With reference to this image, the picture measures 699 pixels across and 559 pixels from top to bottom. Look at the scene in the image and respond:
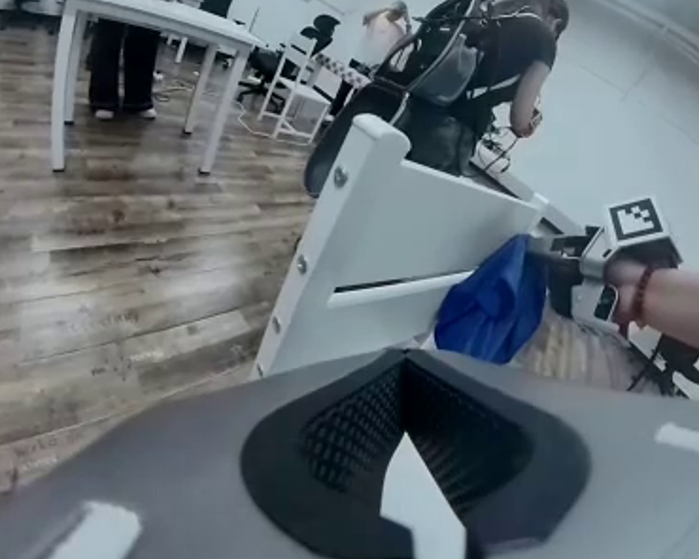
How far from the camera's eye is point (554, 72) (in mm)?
1999

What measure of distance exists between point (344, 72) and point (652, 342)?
4.279 meters

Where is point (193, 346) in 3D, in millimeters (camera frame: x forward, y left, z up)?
(875, 481, -220)

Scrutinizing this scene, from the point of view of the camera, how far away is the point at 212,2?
2.395 meters

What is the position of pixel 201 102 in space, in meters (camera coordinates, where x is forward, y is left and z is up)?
(2.024, 1.315, 1.399)

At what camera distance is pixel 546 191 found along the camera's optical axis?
2483 millimetres

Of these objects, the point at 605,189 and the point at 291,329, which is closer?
the point at 291,329

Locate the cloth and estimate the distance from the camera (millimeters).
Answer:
(492, 301), 341 millimeters

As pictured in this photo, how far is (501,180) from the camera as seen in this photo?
1.105 metres

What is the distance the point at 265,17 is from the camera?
9.784 feet

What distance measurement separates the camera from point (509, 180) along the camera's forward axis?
4.001 feet

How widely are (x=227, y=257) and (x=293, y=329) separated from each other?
106.7 centimetres

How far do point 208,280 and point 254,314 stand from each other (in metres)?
0.214

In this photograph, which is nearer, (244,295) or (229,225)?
(244,295)

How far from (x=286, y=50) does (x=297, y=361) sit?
253.0cm

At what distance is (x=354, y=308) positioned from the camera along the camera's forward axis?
252 mm

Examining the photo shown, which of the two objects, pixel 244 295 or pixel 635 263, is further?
pixel 244 295

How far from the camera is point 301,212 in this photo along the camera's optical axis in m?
1.627
